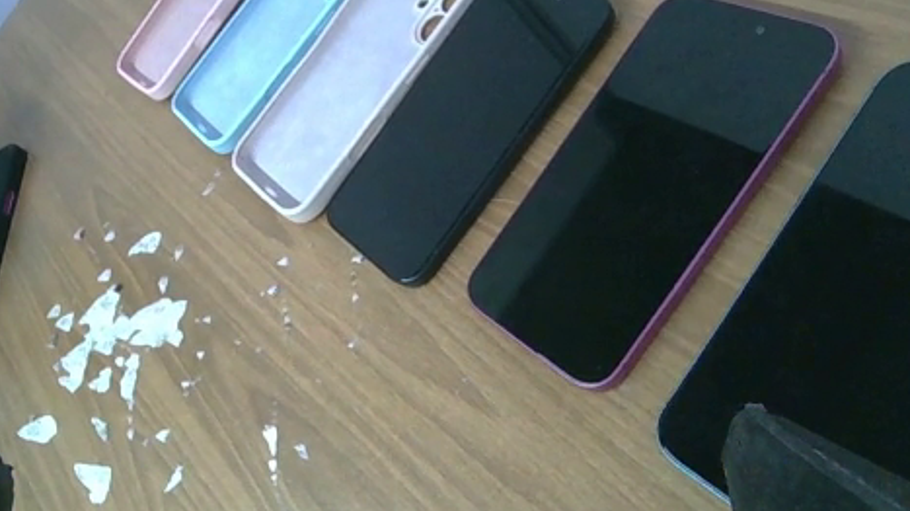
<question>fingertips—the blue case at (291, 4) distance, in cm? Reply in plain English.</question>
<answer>Roughly 38.9 cm.</answer>
